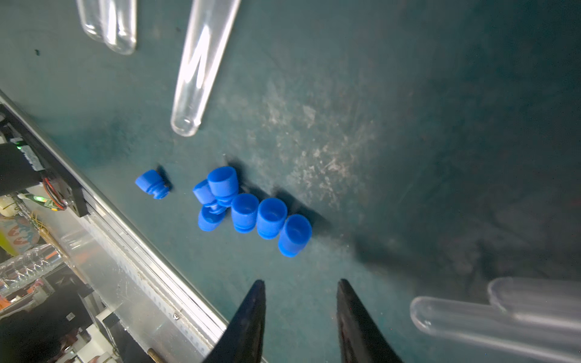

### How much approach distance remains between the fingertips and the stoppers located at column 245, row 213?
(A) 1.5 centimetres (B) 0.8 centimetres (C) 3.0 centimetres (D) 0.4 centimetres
C

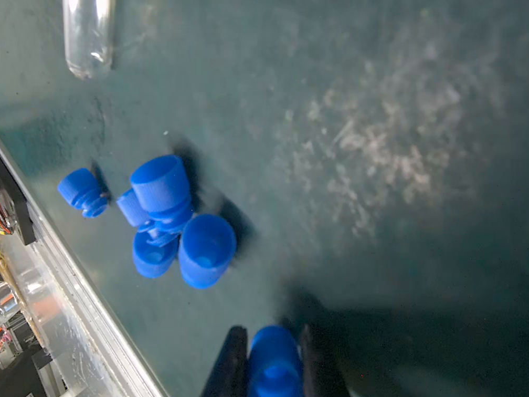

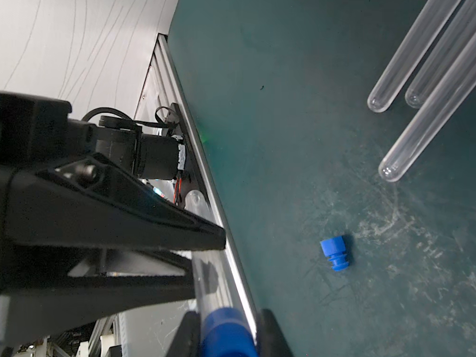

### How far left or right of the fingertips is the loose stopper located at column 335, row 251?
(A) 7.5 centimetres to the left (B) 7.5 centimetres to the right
B

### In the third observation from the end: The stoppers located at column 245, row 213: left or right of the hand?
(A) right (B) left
B

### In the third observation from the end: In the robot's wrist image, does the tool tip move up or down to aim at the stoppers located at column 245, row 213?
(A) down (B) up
B

